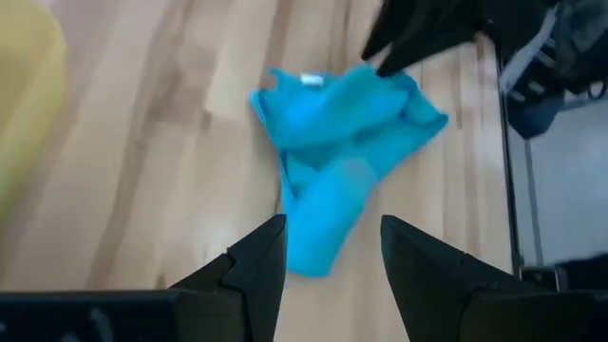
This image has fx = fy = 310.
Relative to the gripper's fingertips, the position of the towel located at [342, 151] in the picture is higher.
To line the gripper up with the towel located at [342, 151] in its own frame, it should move 2.6 centimeters to the right and 3.0 centimeters down.
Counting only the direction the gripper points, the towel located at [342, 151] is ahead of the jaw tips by 20.6 centimeters.
